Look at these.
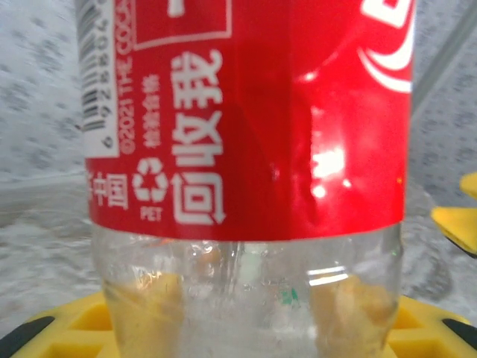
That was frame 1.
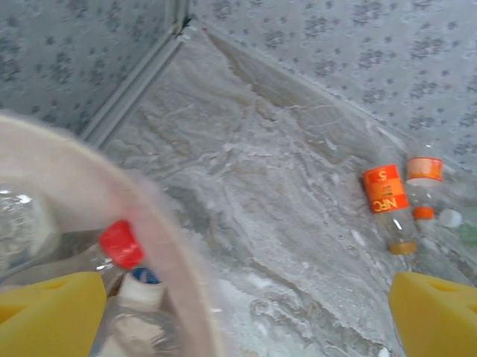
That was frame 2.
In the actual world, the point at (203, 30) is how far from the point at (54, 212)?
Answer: Measured point to point, the point at (203, 30) and the point at (54, 212) are 19.8 inches apart.
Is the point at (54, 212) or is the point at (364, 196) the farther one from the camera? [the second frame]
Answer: Of the point at (54, 212) and the point at (364, 196), the more distant from the viewpoint is the point at (364, 196).
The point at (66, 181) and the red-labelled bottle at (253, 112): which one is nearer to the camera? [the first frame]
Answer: Of the point at (66, 181) and the red-labelled bottle at (253, 112), the shallower in depth is the red-labelled bottle at (253, 112).
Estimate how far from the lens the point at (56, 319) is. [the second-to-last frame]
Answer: Relative to the camera, the point at (56, 319) sits at a depth of 2.5 inches.
